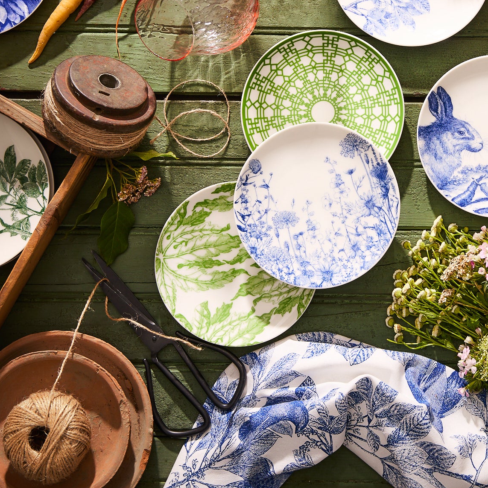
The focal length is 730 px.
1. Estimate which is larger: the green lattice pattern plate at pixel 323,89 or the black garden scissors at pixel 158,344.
The black garden scissors.
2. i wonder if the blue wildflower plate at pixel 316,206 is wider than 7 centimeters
Yep.
